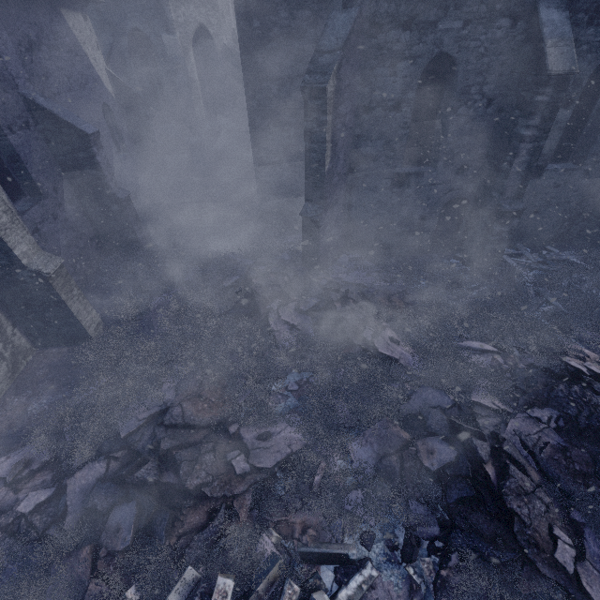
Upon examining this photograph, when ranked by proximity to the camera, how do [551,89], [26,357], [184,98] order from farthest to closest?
1. [184,98]
2. [26,357]
3. [551,89]

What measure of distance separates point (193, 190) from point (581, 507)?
16843 mm

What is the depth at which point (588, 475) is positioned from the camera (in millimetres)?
4684

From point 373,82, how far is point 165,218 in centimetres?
933

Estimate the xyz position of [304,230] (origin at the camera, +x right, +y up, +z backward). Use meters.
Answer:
(0.12, 1.97, -8.45)

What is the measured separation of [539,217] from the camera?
9812 millimetres

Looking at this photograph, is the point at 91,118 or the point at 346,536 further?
the point at 91,118

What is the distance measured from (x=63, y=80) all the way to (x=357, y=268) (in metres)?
11.4

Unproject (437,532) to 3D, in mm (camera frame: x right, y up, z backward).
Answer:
(1969, -3326, -4301)

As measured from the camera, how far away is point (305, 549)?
13.7 feet

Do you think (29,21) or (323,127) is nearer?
(323,127)

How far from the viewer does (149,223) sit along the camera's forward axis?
12953mm

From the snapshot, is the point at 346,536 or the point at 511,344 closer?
the point at 346,536

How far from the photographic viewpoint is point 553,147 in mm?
8438

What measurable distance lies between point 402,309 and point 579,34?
7.42m

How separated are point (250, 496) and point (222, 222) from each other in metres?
10.1

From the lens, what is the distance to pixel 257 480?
4730 mm

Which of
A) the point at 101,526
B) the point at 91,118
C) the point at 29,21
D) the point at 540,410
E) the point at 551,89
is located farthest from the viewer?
the point at 91,118

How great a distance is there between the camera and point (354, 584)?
13.0 ft

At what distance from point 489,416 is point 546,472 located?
102 cm

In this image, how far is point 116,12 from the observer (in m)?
12.0

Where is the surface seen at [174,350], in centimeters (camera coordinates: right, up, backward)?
(-297, -119, -712)

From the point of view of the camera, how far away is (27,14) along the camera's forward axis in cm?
859
